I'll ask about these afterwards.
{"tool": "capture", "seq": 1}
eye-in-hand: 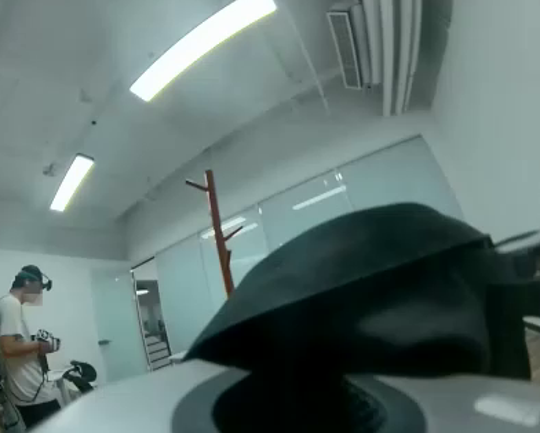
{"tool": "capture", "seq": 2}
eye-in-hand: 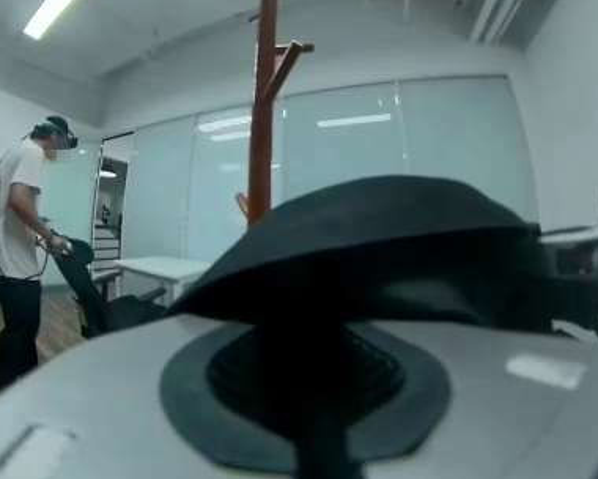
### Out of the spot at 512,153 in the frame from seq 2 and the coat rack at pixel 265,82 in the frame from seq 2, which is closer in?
The coat rack at pixel 265,82 in the frame from seq 2

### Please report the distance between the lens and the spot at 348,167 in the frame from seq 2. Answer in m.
1.97 metres

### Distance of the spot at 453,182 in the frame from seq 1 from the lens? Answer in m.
1.83 metres

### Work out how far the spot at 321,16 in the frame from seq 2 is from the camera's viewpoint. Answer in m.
1.89 metres

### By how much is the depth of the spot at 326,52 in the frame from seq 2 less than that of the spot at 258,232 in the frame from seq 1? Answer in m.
0.78 metres

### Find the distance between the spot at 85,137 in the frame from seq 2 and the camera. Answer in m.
2.67 metres

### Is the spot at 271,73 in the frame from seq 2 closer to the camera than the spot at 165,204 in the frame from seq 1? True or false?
True

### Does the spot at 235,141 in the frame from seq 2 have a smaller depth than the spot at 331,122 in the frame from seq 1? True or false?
True

